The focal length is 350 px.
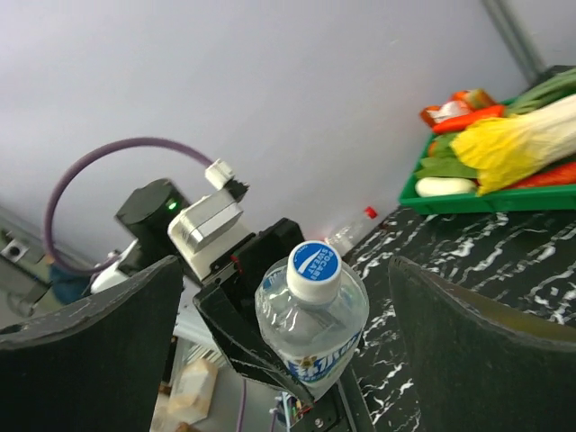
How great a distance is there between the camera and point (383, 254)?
30.40 inches

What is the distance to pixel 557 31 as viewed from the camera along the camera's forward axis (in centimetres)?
66.8

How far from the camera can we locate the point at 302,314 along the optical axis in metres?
0.204

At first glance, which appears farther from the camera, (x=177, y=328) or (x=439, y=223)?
(x=439, y=223)

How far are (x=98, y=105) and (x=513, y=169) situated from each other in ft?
2.508

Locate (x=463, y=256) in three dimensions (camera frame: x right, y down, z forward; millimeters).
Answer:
(301, 64, 615)

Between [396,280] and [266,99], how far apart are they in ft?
2.215

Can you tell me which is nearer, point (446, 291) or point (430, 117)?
point (446, 291)

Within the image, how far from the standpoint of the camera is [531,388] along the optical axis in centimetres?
6.1

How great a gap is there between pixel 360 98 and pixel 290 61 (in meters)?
0.171

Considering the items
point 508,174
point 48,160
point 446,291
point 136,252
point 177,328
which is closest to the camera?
point 446,291

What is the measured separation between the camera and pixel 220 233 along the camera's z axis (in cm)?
26.8

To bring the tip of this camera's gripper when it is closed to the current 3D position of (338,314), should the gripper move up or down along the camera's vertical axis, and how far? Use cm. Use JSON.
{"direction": "down", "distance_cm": 3.6}

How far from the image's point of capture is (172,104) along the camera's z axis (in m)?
0.727

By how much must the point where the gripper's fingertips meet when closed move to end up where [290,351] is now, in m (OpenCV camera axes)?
(0.001, 0.060, 0.064)

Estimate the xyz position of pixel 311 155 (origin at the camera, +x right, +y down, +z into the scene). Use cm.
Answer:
(4.6, -14.8, 80.7)

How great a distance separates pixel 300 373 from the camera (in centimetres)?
23.9

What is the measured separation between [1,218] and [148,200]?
65.2 centimetres

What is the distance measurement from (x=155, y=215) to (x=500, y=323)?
28.1 centimetres

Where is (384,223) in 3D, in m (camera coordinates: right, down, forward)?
(0.221, 0.009, 0.837)

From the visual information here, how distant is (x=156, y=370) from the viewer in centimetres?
11.7

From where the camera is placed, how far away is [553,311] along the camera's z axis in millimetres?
455

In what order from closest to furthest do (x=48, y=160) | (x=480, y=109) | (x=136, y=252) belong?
1. (x=136, y=252)
2. (x=480, y=109)
3. (x=48, y=160)

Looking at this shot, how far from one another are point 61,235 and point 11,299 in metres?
0.317

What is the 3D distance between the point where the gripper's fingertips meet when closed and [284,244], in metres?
0.151

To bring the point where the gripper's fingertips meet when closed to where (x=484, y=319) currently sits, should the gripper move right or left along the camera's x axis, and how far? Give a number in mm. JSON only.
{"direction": "right", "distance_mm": 46}

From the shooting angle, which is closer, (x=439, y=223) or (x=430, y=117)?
(x=439, y=223)
